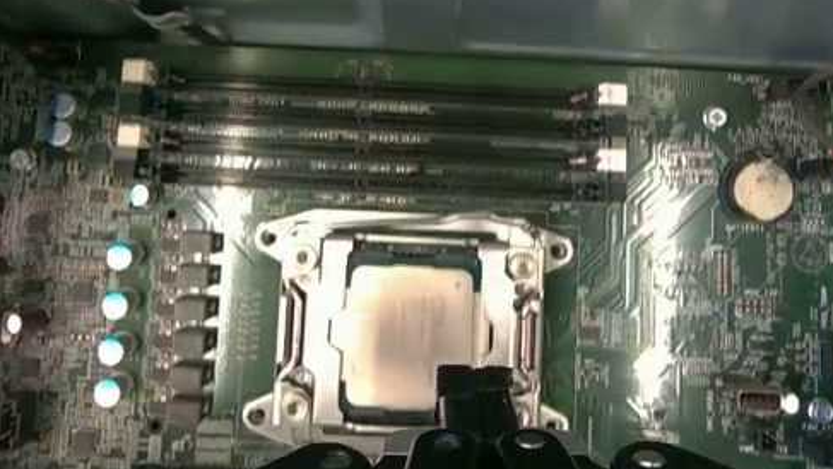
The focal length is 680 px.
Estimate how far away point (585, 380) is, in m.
0.218
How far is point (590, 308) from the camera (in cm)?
22.0
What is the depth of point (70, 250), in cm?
21.7
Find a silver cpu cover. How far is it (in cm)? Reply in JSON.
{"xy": [394, 295], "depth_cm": 21.1}
